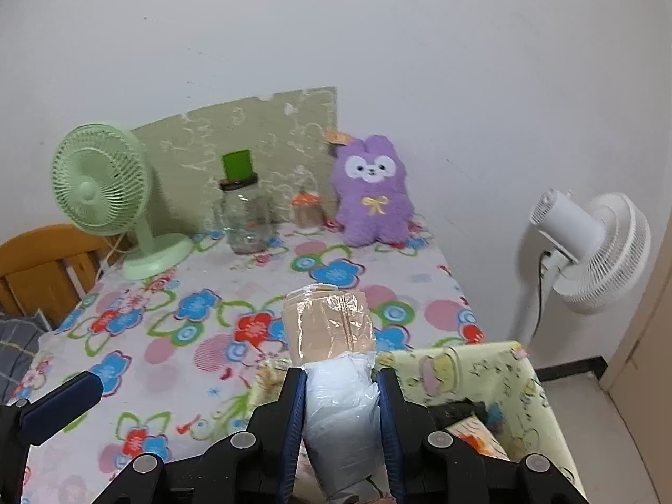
Looking through the camera, the white fan is about forty-nine centimetres away.
Width-wise, the purple plush rabbit comes in at twelve centimetres.
The distance between the camera and the purple plush rabbit comes out to fifty-four centimetres.
